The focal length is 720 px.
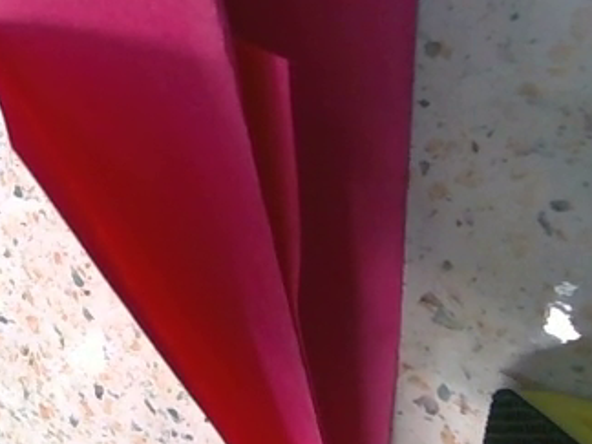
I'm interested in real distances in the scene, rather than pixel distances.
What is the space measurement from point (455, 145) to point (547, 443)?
3.6cm

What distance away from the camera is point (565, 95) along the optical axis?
84 millimetres

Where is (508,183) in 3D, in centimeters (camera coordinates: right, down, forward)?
(2.6, -0.5, 9.0)

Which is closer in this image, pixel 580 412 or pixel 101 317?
pixel 580 412

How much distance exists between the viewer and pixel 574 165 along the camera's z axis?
86 millimetres

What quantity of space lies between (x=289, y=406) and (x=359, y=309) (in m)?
0.016

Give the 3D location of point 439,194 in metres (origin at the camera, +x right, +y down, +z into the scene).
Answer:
(0.018, -0.004, 0.096)

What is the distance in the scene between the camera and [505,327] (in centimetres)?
9.6

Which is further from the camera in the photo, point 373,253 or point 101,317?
point 101,317

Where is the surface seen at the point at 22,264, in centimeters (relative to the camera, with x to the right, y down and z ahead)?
(-6.0, 0.9, 15.4)

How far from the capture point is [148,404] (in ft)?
0.466

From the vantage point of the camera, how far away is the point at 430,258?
9.9 cm

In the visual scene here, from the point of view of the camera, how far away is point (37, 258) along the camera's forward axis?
5.91 inches

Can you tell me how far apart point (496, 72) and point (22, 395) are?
0.443 ft

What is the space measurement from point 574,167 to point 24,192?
0.108 metres

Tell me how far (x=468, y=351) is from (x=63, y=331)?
0.090 metres

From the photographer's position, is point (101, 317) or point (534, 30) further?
point (101, 317)

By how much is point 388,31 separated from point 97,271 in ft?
0.261

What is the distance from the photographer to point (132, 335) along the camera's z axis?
0.456ft

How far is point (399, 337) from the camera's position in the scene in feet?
0.345

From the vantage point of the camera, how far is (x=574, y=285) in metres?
0.090
